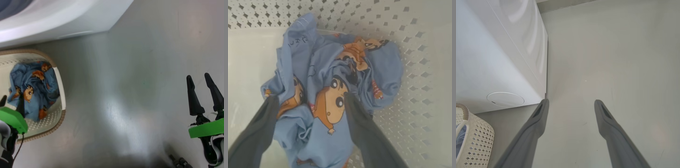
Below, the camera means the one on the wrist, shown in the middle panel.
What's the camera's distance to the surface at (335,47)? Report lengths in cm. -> 16.8 centimeters or so.
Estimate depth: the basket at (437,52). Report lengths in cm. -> Approximately 14.9 centimeters.
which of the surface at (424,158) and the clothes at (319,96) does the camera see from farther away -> I'd go with the surface at (424,158).
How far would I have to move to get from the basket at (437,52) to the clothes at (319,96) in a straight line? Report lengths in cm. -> I'd say 10.7 centimeters.
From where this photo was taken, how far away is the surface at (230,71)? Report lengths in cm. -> Roughly 20.1 centimeters from the viewpoint.
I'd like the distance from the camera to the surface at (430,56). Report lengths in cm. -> Looks like 15.5 centimeters.
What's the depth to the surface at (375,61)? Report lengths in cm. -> Depth: 17.9 centimeters.
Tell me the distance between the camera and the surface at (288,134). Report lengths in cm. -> I'd estimate 14.2 centimeters.
